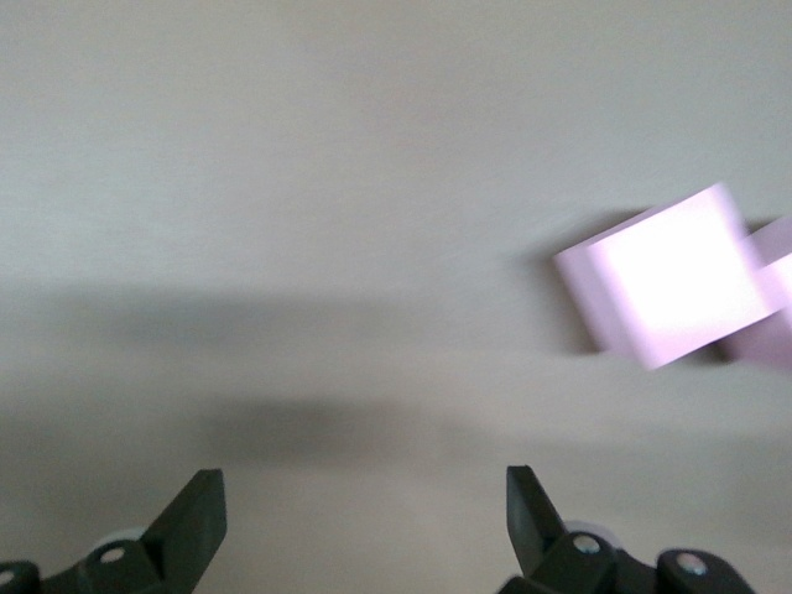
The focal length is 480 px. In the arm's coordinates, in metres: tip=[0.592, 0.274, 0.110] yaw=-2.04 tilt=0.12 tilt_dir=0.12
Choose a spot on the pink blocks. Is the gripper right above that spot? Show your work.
Pink blocks: at (676, 277)
Going straight down, the gripper lands at: (391, 399)
Error right in the image ≈ 0.132 m
Error up in the image ≈ 0.066 m
Image right, in the arm's axes = (cos(yaw), sin(yaw)) = (cos(-2.04), sin(-2.04)) = (-0.452, -0.892)
Image up, in the arm's axes = (-sin(yaw), cos(yaw)) = (0.892, -0.452)
Move = error right × image right + error up × image up = 0.132 × (-0.452, -0.892) + 0.066 × (0.892, -0.452) = (-0.001, -0.148) m
Goal = tip + move = (0.592, 0.274) + (-0.001, -0.148) = (0.591, 0.126) m
Distance to move = √((-0.001)² + (-0.148)²) = 0.148 m
Lined up (within 0.02 m)? 0.148 ≥ 0.02, so no
